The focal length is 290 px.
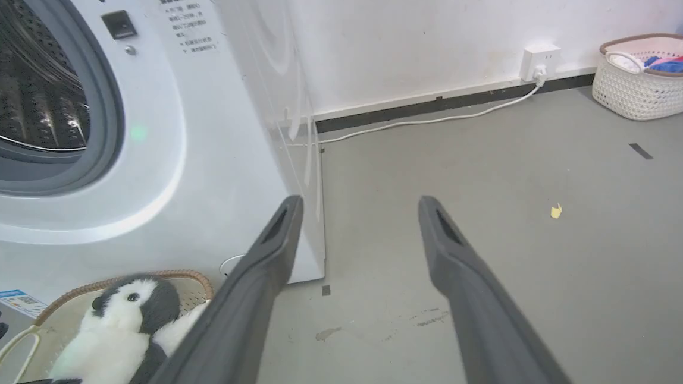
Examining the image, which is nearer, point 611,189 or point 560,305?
point 560,305

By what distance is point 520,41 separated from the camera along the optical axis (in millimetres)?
887

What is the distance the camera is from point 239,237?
47.3 cm

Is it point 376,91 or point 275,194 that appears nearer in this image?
point 275,194

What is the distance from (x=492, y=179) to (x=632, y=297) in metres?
0.37

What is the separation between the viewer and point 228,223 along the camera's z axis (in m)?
0.45

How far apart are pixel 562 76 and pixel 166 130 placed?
3.839 feet

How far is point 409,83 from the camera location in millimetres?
934

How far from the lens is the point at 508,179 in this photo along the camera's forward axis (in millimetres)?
731

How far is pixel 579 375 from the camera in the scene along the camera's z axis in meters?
0.41

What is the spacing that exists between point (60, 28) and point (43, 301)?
20.74 inches

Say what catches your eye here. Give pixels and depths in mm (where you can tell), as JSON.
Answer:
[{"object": "printed label", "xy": [190, 24], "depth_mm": 288}, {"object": "shiny perforated drum", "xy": [21, 83]}, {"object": "wall", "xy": [419, 29], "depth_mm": 838}, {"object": "grey gasket", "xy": [107, 124], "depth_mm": 362}, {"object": "small yellow scrap", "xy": [555, 211], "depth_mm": 645}, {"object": "white cable", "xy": [425, 122]}]

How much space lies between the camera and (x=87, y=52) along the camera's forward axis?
31.3 centimetres

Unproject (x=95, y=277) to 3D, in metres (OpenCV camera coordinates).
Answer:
(-0.423, 0.147, 0.503)

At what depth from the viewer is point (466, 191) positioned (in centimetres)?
72.3

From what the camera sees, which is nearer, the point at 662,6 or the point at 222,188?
the point at 222,188

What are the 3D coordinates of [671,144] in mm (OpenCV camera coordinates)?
(900, -132, 732)

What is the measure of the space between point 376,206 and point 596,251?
0.47 m
